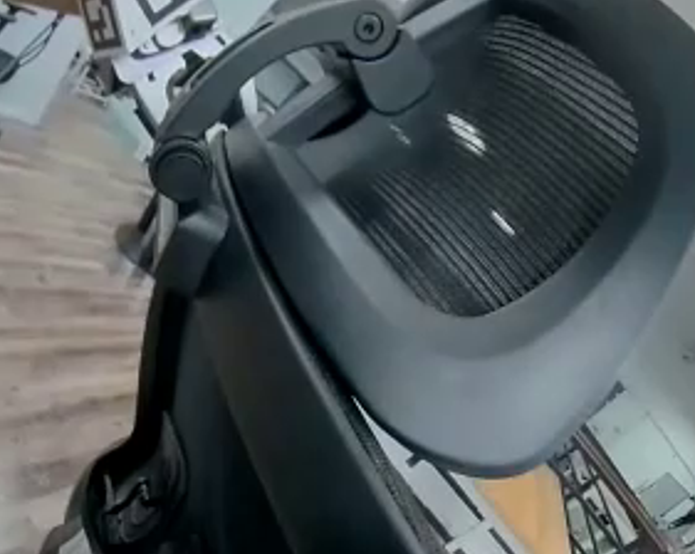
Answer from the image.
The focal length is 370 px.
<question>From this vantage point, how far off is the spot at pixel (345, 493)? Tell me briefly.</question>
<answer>9.3 centimetres or so.</answer>
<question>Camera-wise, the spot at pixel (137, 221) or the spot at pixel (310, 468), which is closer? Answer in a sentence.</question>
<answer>It looks like the spot at pixel (310, 468) is nearer.</answer>
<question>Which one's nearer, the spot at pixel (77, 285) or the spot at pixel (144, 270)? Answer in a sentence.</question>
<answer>The spot at pixel (77, 285) is closer.</answer>
